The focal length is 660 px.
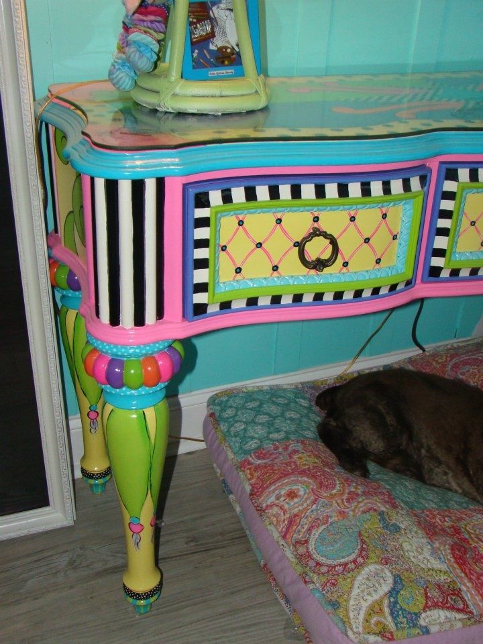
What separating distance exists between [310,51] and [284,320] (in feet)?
2.16

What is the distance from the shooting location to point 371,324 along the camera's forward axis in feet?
5.55

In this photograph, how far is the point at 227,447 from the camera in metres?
1.34

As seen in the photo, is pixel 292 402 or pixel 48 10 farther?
pixel 292 402

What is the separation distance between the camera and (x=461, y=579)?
1.04 meters

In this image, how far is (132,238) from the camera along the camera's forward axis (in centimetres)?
80

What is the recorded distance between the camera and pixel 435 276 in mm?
1006

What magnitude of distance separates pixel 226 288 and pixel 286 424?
565 millimetres

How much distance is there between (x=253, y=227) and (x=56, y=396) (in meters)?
0.58

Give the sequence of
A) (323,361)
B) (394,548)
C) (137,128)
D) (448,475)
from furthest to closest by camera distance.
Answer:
(323,361)
(448,475)
(394,548)
(137,128)

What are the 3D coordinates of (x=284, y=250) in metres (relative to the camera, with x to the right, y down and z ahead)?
(0.06, -0.10, 0.89)

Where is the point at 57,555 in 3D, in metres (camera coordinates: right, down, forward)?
(-0.35, 0.44, 1.25)

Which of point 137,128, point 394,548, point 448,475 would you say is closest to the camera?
point 137,128

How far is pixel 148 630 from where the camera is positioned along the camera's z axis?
111cm

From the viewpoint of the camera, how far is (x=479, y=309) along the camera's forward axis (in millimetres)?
1841

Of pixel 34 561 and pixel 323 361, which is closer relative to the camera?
pixel 34 561

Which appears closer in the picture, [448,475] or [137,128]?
[137,128]

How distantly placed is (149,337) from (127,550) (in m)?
0.43

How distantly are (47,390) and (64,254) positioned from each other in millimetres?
266

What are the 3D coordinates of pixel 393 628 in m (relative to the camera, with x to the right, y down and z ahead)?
(0.22, 0.45, 0.96)

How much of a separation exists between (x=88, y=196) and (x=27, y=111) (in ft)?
1.06

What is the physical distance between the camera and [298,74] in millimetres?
1309

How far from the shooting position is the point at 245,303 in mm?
913
